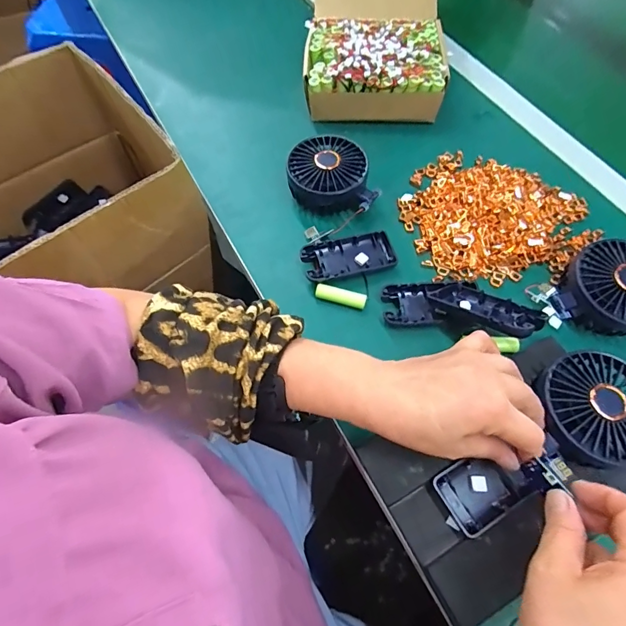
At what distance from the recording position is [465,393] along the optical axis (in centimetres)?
25.1

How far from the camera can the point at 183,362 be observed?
271mm

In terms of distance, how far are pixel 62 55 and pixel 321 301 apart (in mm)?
424

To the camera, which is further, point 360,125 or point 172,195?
point 360,125

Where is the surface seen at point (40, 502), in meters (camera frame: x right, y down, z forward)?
(-0.111, 0.077, 0.163)

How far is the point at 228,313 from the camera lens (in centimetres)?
29.3

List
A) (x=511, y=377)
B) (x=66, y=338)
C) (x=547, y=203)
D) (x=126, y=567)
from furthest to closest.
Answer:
1. (x=547, y=203)
2. (x=511, y=377)
3. (x=66, y=338)
4. (x=126, y=567)

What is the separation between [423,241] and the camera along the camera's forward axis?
16.70 inches

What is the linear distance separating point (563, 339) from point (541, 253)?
0.09 metres

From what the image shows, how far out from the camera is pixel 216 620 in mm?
205

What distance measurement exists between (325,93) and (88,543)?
19.08 inches

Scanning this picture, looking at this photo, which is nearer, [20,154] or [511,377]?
[511,377]

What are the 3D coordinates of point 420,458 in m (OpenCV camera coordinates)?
(0.082, 0.111, 0.305)

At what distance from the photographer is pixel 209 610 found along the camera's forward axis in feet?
0.67

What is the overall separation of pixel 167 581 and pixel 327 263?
299mm

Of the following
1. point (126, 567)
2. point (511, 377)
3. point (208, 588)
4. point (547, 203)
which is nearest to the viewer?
point (126, 567)

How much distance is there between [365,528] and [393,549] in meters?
0.08

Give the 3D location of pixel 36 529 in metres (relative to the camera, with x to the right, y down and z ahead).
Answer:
(-0.109, 0.085, 0.157)

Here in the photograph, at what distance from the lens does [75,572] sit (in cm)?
16.2

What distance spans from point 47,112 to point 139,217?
0.25 metres

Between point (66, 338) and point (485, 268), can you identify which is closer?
point (66, 338)

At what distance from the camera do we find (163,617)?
0.18m

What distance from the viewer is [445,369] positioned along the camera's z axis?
0.880ft
